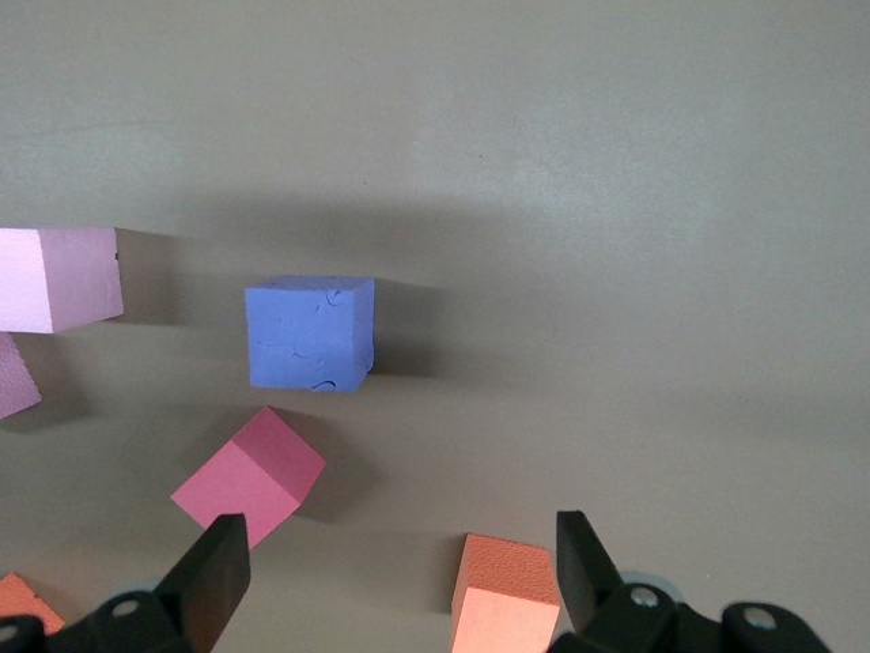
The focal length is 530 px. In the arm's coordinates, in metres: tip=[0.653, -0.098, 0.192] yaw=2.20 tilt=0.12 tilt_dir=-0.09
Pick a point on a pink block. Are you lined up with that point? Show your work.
Pink block: at (261, 475)
Going straight down, the gripper lands at: (442, 356)
Error right in the picture: about -0.107 m
Error up in the picture: about -0.060 m
Picture right, in the arm's axes = (cos(yaw), sin(yaw)) = (cos(2.20), sin(2.20)) = (-0.589, 0.808)
Picture up, in the arm's axes = (-sin(yaw), cos(yaw)) = (-0.808, -0.589)
Move = error right * picture right + error up * picture up = -0.107 * (-0.589, 0.808) + (-0.060) * (-0.808, -0.589) = (0.112, -0.051) m
New position = tip + move = (0.653, -0.098) + (0.112, -0.051) = (0.765, -0.149) m
Distance to move = sqrt(0.112^2 + (-0.051)^2) = 0.123 m
Lined up (within 0.02 m)? 0.123 >= 0.02, so no
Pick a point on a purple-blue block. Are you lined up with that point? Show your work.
Purple-blue block: at (309, 323)
Going straight down, the gripper lands at: (442, 356)
Error right in the picture: about -0.071 m
Error up in the picture: about 0.035 m
Picture right, in the arm's axes = (cos(yaw), sin(yaw)) = (cos(2.20), sin(2.20)) = (-0.589, 0.808)
Picture up, in the arm's axes = (-sin(yaw), cos(yaw)) = (-0.808, -0.589)
Move = error right * picture right + error up * picture up = -0.071 * (-0.589, 0.808) + 0.035 * (-0.808, -0.589) = (0.014, -0.078) m
New position = tip + move = (0.653, -0.098) + (0.014, -0.078) = (0.667, -0.176) m
Distance to move = sqrt(0.014^2 + (-0.078)^2) = 0.079 m
Lined up (within 0.02 m)? 0.079 >= 0.02, so no
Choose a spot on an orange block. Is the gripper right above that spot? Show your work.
Orange block: at (506, 597)
Going straight down, the gripper lands at: (442, 356)
Error right in the picture: about 0.042 m
Error up in the picture: about -0.141 m
Picture right, in the arm's axes = (cos(yaw), sin(yaw)) = (cos(2.20), sin(2.20)) = (-0.589, 0.808)
Picture up, in the arm's axes = (-sin(yaw), cos(yaw)) = (-0.808, -0.589)
Move = error right * picture right + error up * picture up = 0.042 * (-0.589, 0.808) + (-0.141) * (-0.808, -0.589) = (0.089, 0.117) m
New position = tip + move = (0.653, -0.098) + (0.089, 0.117) = (0.742, 0.019) m
Distance to move = sqrt(0.089^2 + 0.117^2) = 0.147 m
Lined up (within 0.02 m)? 0.147 >= 0.02, so no
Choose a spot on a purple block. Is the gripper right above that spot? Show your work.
Purple block: at (19, 393)
Going straight down, the gripper lands at: (442, 356)
Error right in the picture: about -0.295 m
Error up in the picture: about -0.024 m
Picture right, in the arm's axes = (cos(yaw), sin(yaw)) = (cos(2.20), sin(2.20)) = (-0.589, 0.808)
Picture up, in the arm's axes = (-sin(yaw), cos(yaw)) = (-0.808, -0.589)
Move = error right * picture right + error up * picture up = -0.295 * (-0.589, 0.808) + (-0.024) * (-0.808, -0.589) = (0.193, -0.224) m
New position = tip + move = (0.653, -0.098) + (0.193, -0.224) = (0.846, -0.322) m
Distance to move = sqrt(0.193^2 + (-0.224)^2) = 0.296 m
Lined up (within 0.02 m)? 0.296 >= 0.02, so no
